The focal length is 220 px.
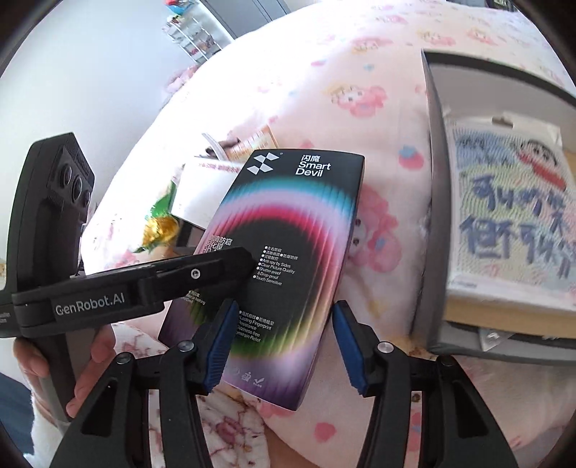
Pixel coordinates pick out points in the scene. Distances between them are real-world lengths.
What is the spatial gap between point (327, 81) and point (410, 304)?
0.33m

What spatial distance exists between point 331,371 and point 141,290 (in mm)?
145

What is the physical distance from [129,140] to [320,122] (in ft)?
6.76

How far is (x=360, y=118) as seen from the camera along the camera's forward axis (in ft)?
0.73

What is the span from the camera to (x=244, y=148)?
263 millimetres

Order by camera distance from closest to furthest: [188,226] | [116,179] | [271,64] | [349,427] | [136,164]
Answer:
[349,427] < [188,226] < [271,64] < [136,164] < [116,179]

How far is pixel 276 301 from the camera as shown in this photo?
123 millimetres

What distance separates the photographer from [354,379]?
0.235 ft

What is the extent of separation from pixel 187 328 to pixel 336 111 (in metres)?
0.28

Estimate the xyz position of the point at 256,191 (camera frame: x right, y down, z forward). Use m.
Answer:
(-0.022, -0.042, 0.165)

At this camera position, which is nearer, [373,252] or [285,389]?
[285,389]

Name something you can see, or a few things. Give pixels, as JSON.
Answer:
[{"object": "container", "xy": [432, 216]}]

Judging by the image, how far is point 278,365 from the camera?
10.6 cm

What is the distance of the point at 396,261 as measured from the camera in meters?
0.16

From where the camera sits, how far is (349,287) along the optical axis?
0.18m

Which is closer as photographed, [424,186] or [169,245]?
[424,186]

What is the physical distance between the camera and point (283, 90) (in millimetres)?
315

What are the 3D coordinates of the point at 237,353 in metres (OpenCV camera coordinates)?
(-0.027, 0.061, 0.115)
